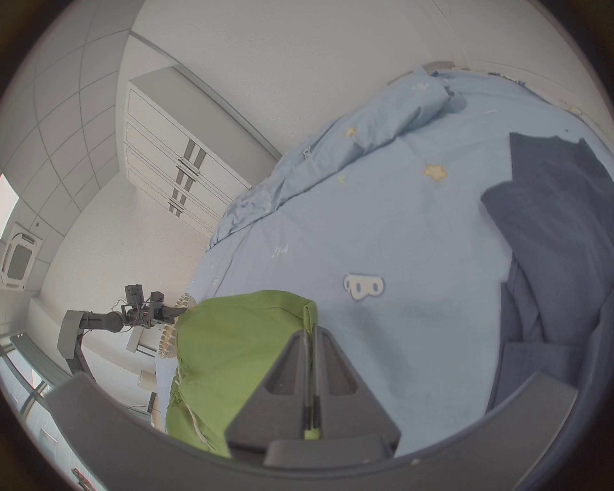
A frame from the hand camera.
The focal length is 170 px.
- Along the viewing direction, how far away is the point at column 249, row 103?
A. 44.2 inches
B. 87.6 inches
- A
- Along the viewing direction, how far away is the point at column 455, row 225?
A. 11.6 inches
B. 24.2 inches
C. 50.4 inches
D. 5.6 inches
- D
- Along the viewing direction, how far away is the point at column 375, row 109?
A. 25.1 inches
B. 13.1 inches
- B
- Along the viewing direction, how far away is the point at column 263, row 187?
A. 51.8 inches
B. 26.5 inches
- B
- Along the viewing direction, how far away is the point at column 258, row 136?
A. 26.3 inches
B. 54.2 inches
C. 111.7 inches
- B
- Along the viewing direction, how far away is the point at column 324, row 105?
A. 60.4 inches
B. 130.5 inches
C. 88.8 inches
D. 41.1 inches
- D
